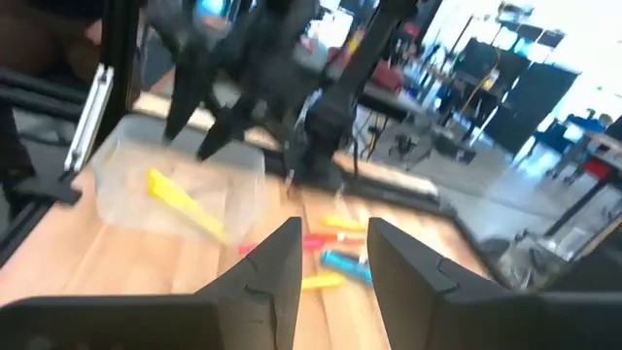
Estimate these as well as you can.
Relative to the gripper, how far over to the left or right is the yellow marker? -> Just about 0.17 m left.
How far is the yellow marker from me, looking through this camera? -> It's about 0.42 m away.
